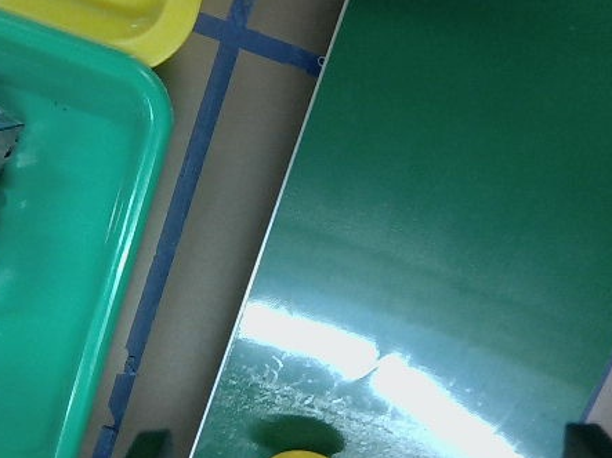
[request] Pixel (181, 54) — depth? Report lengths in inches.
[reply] 12.2
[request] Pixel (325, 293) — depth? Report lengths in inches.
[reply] 10.3
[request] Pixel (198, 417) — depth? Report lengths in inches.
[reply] 14.0
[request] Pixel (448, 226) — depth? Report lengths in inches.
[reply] 9.9
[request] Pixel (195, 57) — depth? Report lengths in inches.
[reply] 12.2
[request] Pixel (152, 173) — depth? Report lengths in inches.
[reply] 11.4
